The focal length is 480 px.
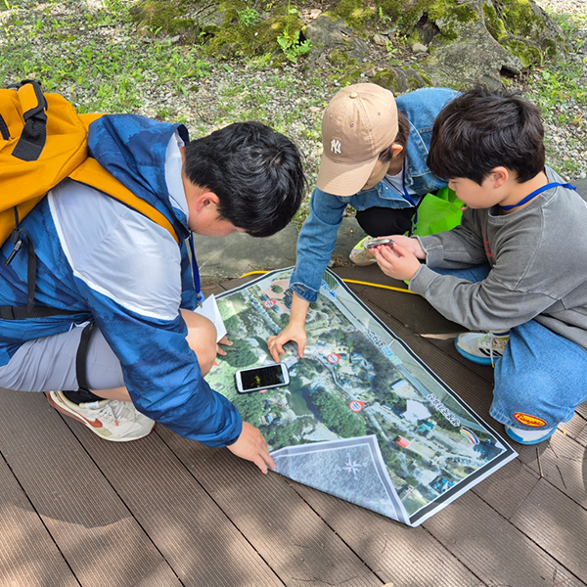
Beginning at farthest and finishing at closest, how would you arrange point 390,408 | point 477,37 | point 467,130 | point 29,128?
point 477,37, point 390,408, point 467,130, point 29,128

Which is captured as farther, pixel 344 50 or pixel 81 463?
pixel 344 50

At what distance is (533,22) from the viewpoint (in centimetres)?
390

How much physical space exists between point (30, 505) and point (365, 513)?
42.6 inches

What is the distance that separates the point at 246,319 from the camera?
6.95 feet

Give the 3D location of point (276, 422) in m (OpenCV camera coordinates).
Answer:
(-0.06, 0.47, 1.77)

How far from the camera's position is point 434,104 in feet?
5.97

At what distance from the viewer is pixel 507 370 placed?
5.46 feet

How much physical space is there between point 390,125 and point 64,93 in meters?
3.21

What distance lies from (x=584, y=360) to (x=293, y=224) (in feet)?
5.24

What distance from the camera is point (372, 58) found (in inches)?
148

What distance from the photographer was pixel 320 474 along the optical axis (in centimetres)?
163

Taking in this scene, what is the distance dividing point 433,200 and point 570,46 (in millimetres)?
3233

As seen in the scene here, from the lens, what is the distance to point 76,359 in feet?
4.86

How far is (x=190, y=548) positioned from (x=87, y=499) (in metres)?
0.39

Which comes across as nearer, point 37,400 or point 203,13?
point 37,400

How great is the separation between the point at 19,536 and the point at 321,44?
3.73 m

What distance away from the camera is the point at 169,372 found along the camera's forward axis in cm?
123

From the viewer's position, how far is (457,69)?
3.58 meters

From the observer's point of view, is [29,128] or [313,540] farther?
[313,540]

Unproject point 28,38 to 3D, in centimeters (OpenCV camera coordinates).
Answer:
(-238, -229, 436)

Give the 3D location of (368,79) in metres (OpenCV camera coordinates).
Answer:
(0.55, -1.57, 3.57)

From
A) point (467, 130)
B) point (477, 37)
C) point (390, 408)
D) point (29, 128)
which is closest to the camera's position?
point (29, 128)
